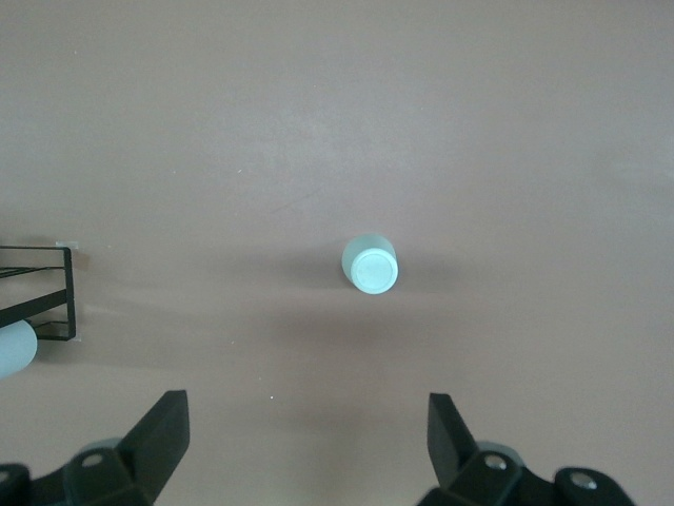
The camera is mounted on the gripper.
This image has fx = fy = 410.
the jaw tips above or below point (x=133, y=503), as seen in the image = above
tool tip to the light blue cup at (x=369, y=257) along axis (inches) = 12.6
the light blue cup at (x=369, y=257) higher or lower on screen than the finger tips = higher
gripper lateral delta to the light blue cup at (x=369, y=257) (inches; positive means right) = +1.9
